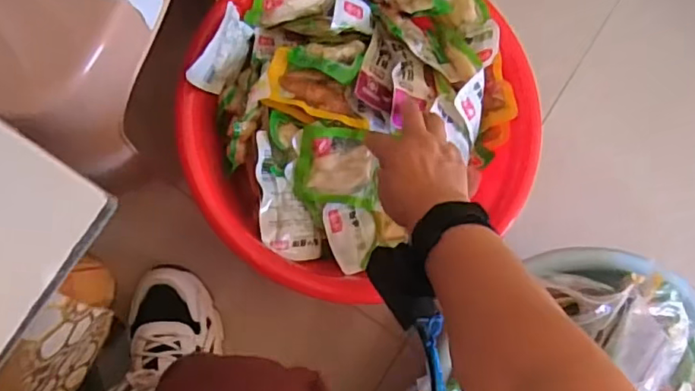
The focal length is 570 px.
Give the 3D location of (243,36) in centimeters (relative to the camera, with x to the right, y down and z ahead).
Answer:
(-10.8, -16.5, 59.5)

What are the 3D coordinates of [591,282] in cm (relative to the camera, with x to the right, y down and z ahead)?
(24.1, 8.7, 57.2)

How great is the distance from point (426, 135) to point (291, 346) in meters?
0.498

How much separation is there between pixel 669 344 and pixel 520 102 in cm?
27.5

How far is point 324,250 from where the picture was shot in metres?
0.622

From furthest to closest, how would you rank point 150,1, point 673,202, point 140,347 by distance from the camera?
point 673,202
point 140,347
point 150,1

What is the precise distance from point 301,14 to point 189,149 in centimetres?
18.3

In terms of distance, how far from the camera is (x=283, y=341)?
2.920 ft

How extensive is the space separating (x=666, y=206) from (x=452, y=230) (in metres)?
0.644

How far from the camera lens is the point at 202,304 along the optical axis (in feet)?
2.044

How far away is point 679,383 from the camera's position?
540 millimetres

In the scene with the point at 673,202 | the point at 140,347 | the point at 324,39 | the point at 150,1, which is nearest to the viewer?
the point at 150,1

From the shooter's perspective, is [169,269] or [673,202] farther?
[673,202]

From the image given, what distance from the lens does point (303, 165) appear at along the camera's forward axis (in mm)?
601

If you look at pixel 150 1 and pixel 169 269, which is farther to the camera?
pixel 169 269

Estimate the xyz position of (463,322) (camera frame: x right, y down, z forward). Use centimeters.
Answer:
(7.0, 7.7, 34.6)

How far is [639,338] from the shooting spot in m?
0.469

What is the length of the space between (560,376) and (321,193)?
0.379 meters

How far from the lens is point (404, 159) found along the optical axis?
0.489 meters

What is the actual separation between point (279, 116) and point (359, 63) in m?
0.103

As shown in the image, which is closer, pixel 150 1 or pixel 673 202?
pixel 150 1

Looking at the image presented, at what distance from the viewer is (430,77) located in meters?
0.621

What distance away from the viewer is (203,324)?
612 millimetres
